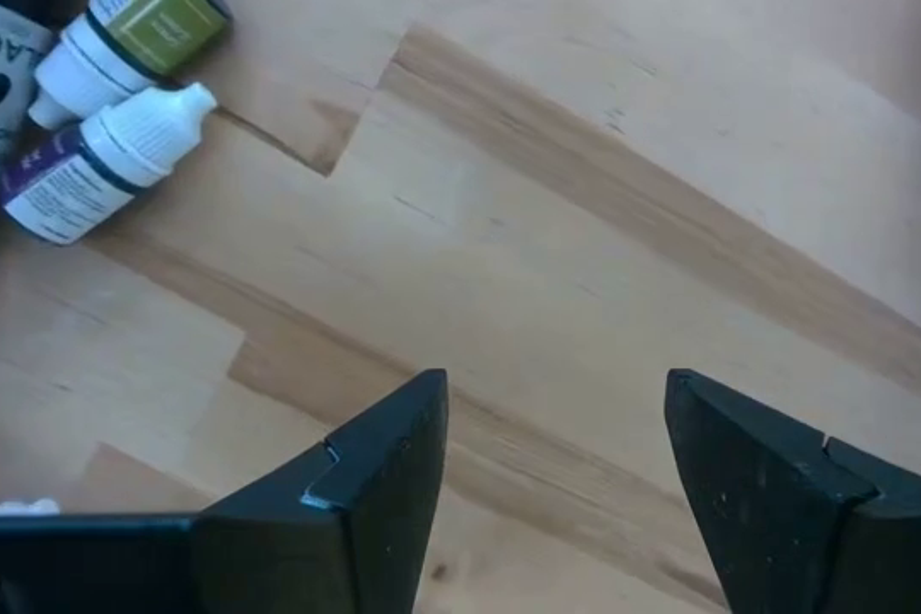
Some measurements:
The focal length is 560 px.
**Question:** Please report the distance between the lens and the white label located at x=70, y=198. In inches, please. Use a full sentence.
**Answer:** In camera coordinates, the white label located at x=70, y=198 has a depth of 4.7 in.

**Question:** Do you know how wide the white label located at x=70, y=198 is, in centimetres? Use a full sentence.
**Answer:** Edge to edge, the white label located at x=70, y=198 spans 1.9 cm.

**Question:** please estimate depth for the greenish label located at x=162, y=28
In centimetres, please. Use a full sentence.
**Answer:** The distance between the lens and the greenish label located at x=162, y=28 is 11.7 cm.

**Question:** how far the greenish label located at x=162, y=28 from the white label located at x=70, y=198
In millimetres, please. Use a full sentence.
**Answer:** The real-world distance between the greenish label located at x=162, y=28 and the white label located at x=70, y=198 is approximately 42 mm.

